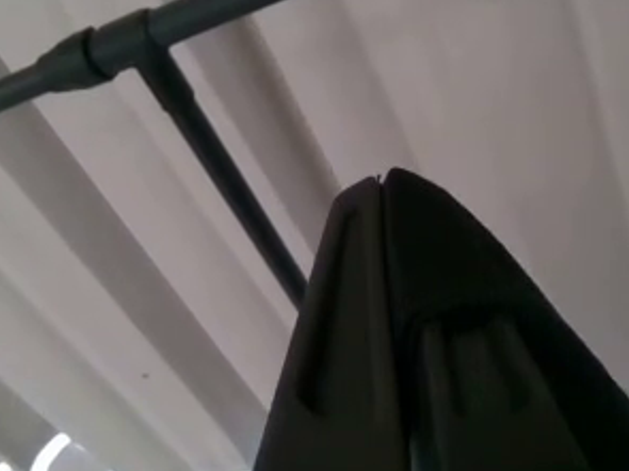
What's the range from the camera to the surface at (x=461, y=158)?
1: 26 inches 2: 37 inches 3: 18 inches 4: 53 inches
2

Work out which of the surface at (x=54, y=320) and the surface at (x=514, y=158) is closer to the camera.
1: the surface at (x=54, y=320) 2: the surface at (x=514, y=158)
2

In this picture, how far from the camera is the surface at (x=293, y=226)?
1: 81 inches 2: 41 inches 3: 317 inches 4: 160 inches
2

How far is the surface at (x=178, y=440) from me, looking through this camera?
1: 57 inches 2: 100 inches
1

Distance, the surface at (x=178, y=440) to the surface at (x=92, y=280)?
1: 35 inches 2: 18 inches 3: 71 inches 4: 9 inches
2

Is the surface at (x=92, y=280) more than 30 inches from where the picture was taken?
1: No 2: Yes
2

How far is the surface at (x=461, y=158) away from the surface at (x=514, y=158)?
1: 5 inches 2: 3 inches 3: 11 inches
2

